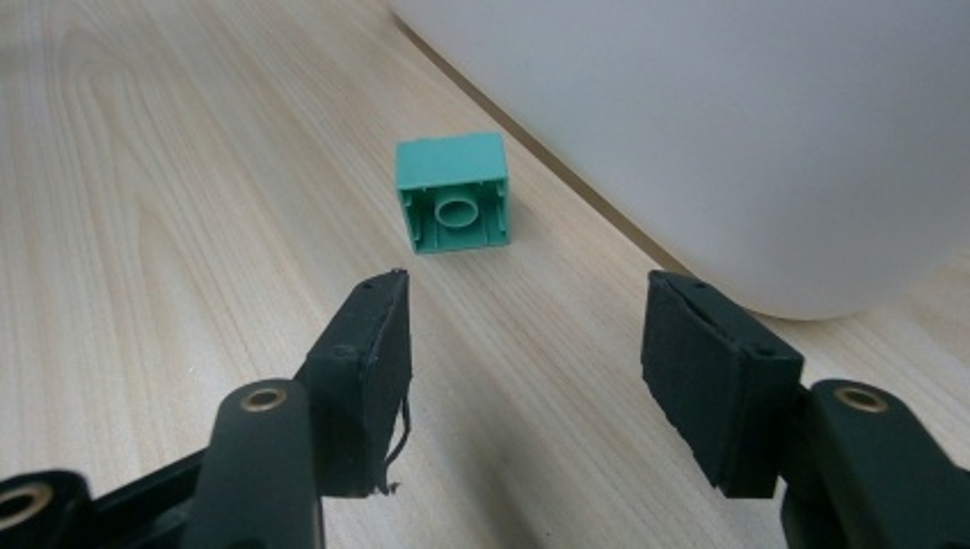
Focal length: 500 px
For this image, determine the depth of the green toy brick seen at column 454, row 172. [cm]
14.0 centimeters

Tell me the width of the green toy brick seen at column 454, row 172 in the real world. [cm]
3.1 centimeters

